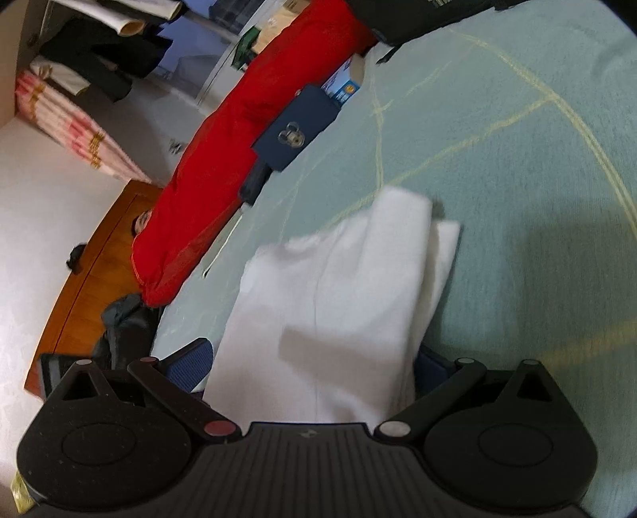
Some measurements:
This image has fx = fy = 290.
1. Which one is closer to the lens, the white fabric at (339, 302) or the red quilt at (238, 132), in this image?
the white fabric
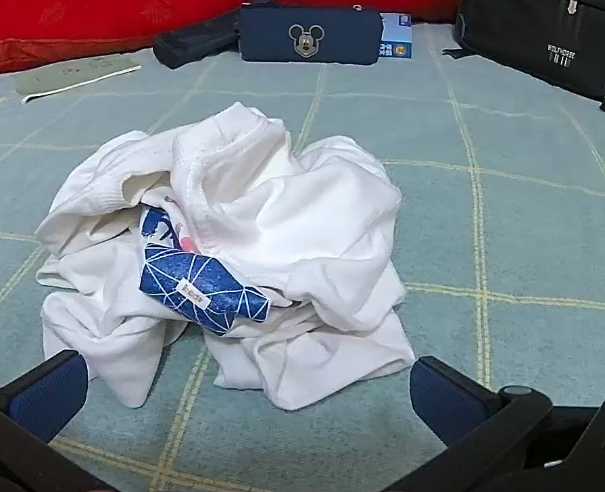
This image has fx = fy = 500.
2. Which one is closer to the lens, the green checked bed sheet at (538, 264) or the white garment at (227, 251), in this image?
the white garment
